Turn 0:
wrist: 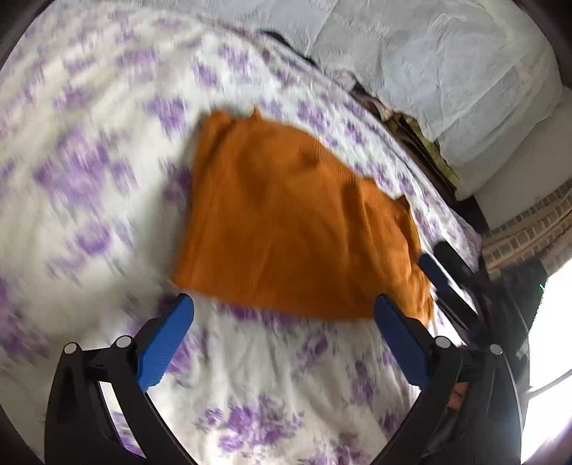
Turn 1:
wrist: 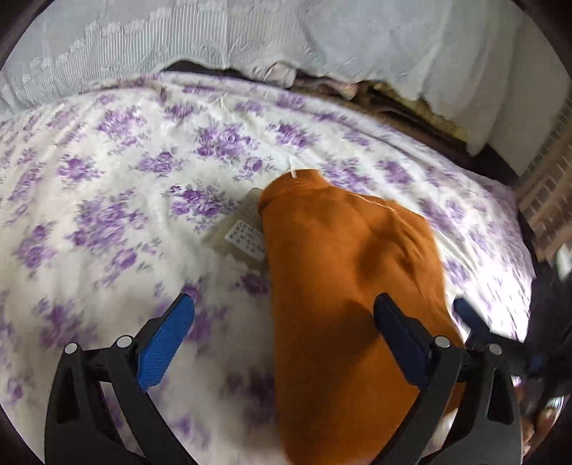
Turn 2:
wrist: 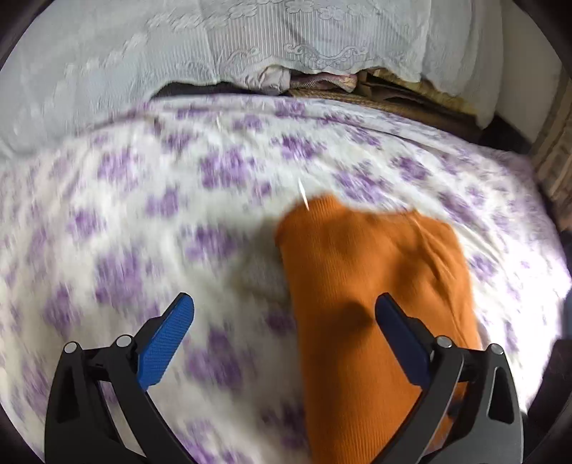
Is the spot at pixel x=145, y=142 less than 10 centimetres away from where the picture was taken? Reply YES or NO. NO
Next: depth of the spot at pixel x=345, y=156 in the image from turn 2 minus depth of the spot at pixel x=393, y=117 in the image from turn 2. About -6.1 centimetres.
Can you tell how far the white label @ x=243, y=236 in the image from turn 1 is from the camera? Roughly 17.1 centimetres.
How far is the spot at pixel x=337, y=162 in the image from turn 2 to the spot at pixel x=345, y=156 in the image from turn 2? They're about 1.6 centimetres apart.
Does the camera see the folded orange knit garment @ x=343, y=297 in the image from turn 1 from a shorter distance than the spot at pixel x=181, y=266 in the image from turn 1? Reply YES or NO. YES
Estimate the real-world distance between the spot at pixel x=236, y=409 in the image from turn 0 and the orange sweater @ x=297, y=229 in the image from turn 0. approx 13.0 centimetres
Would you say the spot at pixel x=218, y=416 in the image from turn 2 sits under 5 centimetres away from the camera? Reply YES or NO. NO
